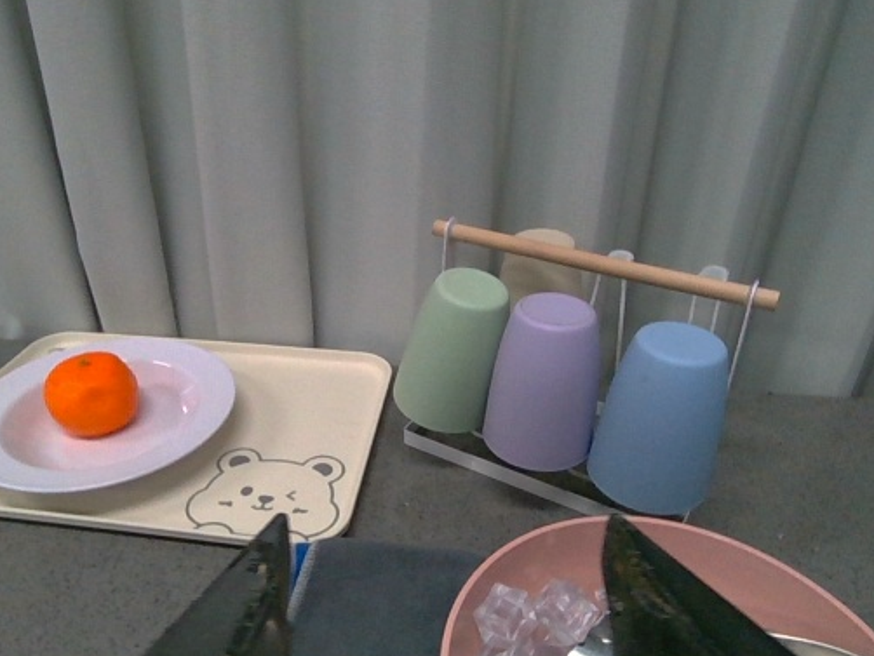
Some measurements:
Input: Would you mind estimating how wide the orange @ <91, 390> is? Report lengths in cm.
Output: 7.5 centimeters.
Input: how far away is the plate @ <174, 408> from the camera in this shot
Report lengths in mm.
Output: 642 millimeters.
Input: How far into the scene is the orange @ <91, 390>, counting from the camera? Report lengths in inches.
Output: 22.6 inches.
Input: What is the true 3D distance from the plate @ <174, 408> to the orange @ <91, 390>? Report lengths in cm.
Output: 8.7 centimeters.
